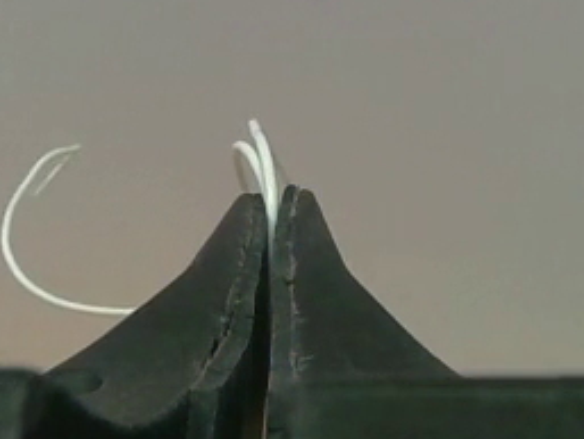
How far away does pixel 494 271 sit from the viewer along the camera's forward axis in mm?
439

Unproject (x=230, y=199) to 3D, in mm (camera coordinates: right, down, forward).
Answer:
(-31, -11, 460)

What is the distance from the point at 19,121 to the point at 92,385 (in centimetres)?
41.9

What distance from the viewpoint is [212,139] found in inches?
17.33

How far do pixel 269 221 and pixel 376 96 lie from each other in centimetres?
27.8

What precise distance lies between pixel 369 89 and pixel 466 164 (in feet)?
0.18

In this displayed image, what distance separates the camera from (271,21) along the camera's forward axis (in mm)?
390

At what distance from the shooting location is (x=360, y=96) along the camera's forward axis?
1.312ft

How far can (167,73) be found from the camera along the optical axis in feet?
1.39

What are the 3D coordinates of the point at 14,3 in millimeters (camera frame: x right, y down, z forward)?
(-133, -104, 423)

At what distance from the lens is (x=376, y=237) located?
44.8 cm

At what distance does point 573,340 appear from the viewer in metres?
0.45

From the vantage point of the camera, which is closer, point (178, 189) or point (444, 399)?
point (444, 399)

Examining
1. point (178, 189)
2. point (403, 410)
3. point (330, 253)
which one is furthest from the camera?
point (178, 189)

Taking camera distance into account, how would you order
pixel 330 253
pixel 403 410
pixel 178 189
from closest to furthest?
pixel 403 410
pixel 330 253
pixel 178 189

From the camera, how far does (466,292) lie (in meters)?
0.45

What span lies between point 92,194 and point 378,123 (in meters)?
0.17

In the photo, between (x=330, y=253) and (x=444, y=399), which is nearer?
(x=444, y=399)

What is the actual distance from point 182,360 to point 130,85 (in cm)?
36.6

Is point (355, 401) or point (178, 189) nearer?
point (355, 401)

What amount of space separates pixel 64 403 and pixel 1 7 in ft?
1.40

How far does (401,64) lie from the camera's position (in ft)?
1.26

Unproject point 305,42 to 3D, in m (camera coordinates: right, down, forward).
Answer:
(0.006, -0.078, 0.391)
